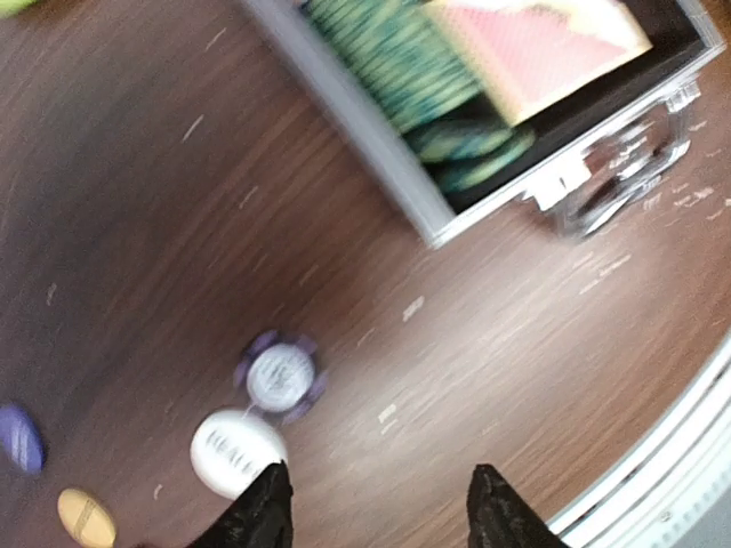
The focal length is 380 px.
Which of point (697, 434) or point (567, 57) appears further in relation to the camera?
point (697, 434)

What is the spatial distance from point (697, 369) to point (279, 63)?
291 millimetres

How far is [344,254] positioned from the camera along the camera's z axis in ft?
0.540

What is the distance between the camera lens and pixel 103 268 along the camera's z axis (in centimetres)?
16.1

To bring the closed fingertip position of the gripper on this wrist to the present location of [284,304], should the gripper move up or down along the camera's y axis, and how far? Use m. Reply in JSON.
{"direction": "up", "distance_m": 0.045}

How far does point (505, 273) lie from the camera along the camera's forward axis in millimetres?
168

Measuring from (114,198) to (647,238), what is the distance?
0.275 meters

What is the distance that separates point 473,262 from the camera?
16.7cm

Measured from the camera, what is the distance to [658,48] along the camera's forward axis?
135mm

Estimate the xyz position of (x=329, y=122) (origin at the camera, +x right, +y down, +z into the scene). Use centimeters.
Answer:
(-2.0, -7.2, 15.9)

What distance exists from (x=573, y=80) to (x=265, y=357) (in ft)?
0.602

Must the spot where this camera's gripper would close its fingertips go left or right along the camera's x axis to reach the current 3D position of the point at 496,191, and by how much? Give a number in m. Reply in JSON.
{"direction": "right", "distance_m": 0.042}

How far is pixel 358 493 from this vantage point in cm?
17.7

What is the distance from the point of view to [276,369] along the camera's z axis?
166 mm

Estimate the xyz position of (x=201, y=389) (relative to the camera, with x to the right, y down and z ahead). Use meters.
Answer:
(-0.084, 0.051, 0.169)

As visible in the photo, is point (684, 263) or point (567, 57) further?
point (684, 263)

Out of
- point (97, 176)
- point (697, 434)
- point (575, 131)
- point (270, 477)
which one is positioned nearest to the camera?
point (270, 477)

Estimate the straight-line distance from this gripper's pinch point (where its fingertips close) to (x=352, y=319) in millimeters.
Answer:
85

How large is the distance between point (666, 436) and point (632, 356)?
0.072m

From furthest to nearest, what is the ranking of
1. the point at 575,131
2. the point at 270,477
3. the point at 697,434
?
the point at 697,434
the point at 575,131
the point at 270,477

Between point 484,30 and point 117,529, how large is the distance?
0.344 metres

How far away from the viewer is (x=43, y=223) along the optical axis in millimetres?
157

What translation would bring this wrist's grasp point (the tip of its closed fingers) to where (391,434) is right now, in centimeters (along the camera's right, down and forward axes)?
(0.6, 1.8, 8.1)

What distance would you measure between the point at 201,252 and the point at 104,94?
0.108 m

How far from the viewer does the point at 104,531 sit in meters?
0.174

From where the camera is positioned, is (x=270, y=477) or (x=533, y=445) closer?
(x=270, y=477)

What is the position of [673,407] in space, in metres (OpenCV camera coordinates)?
(0.183, 0.075, 0.180)
